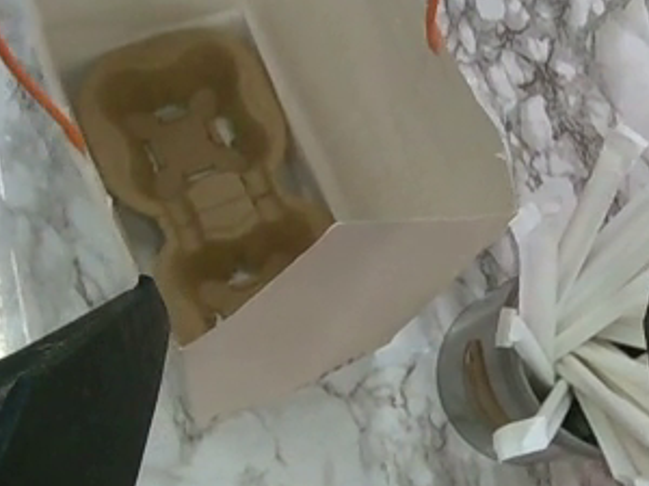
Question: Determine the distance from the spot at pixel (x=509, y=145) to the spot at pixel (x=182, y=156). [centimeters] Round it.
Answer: 21 centimeters

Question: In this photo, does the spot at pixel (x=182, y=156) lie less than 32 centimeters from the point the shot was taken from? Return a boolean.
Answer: false

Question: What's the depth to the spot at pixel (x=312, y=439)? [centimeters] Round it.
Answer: 50 centimeters

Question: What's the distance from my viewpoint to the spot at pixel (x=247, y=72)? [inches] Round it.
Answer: 20 inches

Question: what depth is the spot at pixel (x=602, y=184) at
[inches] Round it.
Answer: 13 inches

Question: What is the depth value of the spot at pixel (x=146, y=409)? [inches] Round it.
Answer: 6 inches

